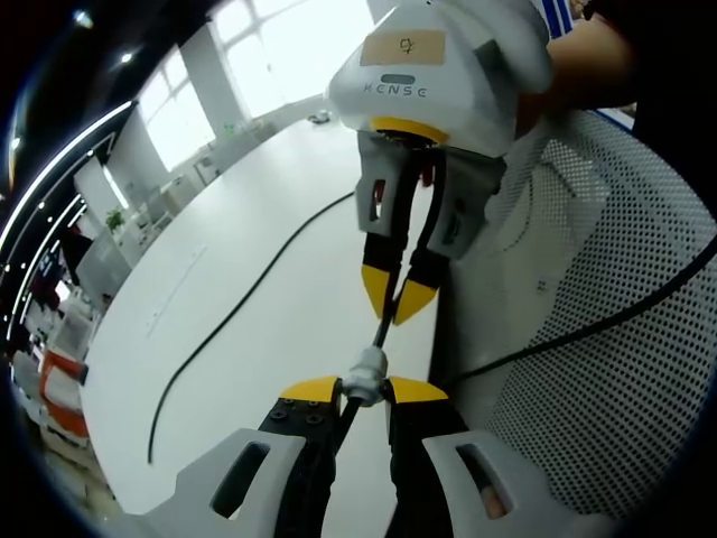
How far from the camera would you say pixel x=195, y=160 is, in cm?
244.9 centimetres
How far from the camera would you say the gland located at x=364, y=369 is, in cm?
11.6 centimetres
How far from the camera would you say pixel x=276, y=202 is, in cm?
57.7 centimetres
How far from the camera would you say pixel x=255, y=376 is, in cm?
25.8 centimetres
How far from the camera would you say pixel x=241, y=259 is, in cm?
43.9 centimetres
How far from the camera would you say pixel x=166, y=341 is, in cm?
33.8 centimetres
